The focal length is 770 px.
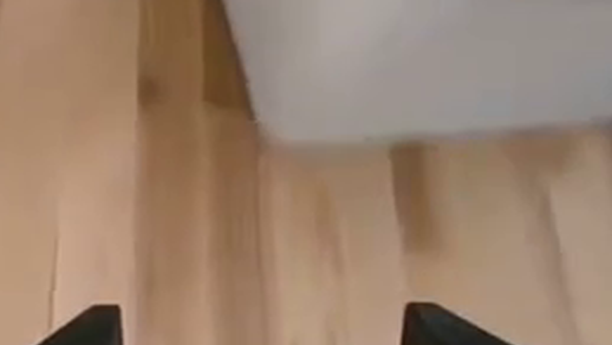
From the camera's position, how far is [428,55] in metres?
0.386

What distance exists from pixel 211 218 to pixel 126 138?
0.069 meters

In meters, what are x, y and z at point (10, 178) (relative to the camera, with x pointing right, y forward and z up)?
(-0.162, 0.401, -0.003)

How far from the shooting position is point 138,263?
1.362 ft

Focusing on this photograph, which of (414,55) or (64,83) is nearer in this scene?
(414,55)

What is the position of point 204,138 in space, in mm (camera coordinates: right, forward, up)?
(-64, 470, 21)

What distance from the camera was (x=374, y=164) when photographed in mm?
522

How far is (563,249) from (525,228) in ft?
0.105

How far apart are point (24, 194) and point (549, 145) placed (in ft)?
1.280

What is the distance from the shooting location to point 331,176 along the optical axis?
19.74 inches

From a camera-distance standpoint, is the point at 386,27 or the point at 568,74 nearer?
the point at 386,27

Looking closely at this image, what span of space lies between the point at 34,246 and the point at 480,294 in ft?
0.941

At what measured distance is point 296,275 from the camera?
459 millimetres

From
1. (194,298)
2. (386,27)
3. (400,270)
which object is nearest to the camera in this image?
(386,27)

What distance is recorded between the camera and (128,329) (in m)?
0.397

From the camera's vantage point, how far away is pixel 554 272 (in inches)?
21.73

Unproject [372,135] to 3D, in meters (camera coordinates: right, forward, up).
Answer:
(0.040, 0.500, 0.023)

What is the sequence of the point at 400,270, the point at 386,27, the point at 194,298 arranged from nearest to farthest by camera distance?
the point at 386,27
the point at 194,298
the point at 400,270

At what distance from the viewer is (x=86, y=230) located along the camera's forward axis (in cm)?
40.9

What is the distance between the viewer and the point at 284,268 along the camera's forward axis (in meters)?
0.457

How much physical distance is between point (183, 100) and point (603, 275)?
32.2 cm

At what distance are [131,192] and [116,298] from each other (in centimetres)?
6.4

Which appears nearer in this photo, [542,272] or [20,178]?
[20,178]
